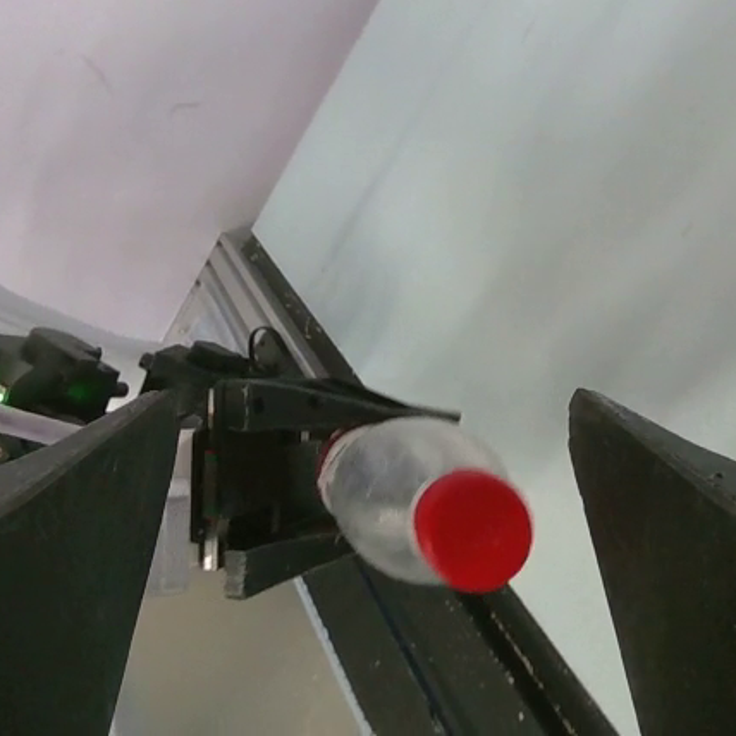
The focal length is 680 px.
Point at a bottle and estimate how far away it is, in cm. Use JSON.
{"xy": [417, 494], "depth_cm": 20.5}
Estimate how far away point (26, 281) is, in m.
0.782
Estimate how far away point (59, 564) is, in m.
0.095
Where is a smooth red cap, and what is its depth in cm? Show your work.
Location: (475, 533)
Edge pixels: (430, 486), (516, 572)
Size in the image = √((516 - 430)² + (572 - 486)²) = 122 px
Actual size ≈ 3.3 cm
Depth = focal length · actual size / size in the image = 680 · 3.3 / 122 = 18.4 cm
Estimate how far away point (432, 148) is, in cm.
59.2
